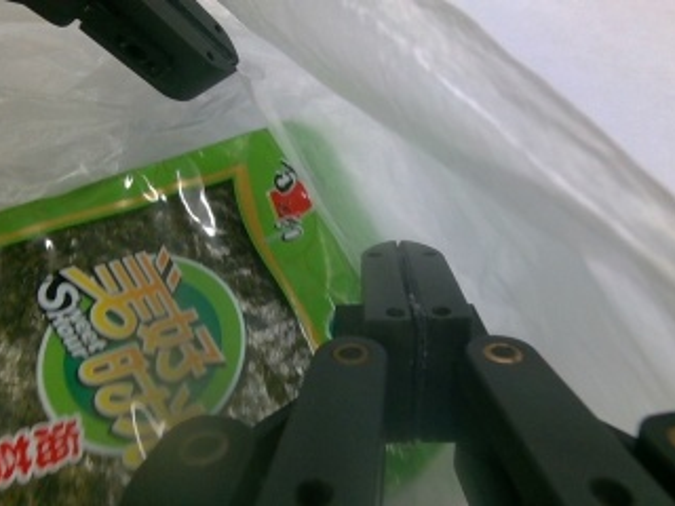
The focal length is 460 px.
From the lens, pixel (121, 391) is about 11.7 cm away.
From the lens, pixel (138, 292) is about 12.7 cm away.
From the lens, pixel (47, 407) is about 11.5 cm away.
From the lens, pixel (587, 163) is about 16.9 cm away.
From the lens, pixel (311, 209) is about 13.6 cm away.
From the lens, pixel (68, 416) is about 11.5 cm away.
From the viewpoint of this photo, pixel (125, 45) is 13.4 cm away.
The actual distance between pixel (125, 45) and pixel (68, 416) is close to 10.2 cm.
